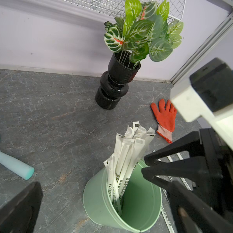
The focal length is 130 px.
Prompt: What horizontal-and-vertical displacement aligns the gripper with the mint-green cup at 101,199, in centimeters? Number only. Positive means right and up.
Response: [-0.1, -11.6]

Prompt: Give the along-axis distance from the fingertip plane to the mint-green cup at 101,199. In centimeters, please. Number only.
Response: 6.5

